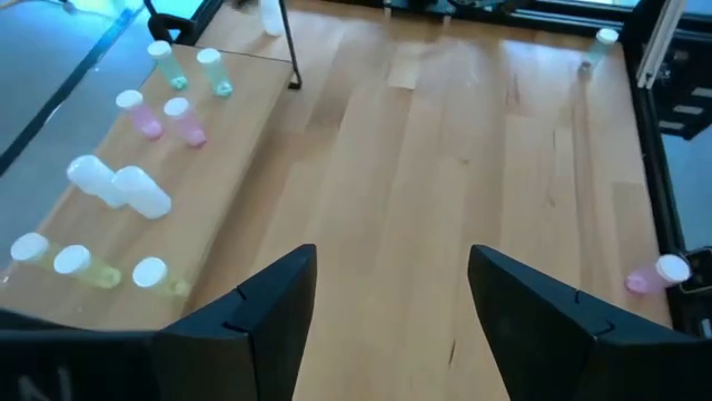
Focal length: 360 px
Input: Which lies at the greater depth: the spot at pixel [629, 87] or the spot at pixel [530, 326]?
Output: spot at pixel [629, 87]
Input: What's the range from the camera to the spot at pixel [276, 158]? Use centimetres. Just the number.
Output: 49.7
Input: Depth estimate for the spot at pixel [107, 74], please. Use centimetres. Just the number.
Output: 179.1
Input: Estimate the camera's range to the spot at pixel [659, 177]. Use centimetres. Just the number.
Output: 47.9
